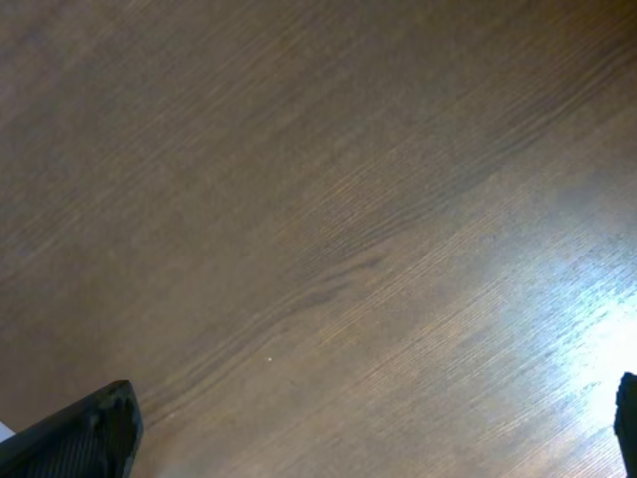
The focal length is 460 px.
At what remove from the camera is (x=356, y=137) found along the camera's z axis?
1.217ft

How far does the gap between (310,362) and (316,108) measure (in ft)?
0.690

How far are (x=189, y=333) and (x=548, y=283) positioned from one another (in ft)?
0.998

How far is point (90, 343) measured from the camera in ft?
1.347

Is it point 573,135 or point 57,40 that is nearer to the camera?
point 573,135

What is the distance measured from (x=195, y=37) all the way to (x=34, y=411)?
0.347 m

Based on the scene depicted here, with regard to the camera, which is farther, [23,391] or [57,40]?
[23,391]

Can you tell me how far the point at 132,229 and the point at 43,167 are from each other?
0.290 feet

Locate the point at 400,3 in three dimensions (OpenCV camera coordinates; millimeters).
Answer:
(65, -185, 357)

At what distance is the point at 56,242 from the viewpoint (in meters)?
0.404

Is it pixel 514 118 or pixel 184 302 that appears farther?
pixel 184 302

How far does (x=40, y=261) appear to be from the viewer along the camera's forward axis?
40.7 cm

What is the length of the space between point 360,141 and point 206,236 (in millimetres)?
148

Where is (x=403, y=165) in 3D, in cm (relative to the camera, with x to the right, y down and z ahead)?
(6.9, -5.9, 37.0)

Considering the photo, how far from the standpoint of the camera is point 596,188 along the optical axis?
1.170ft

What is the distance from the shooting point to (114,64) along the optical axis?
1.258 ft

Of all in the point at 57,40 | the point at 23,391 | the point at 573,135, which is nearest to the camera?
the point at 573,135

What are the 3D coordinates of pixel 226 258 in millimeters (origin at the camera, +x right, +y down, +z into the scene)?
(-75, 16, 391)

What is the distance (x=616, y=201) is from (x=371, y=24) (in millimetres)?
245

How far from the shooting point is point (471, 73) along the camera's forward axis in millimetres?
357

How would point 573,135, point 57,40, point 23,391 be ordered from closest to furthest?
point 573,135 < point 57,40 < point 23,391

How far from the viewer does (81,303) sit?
0.407 metres

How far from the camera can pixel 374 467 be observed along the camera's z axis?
400 mm
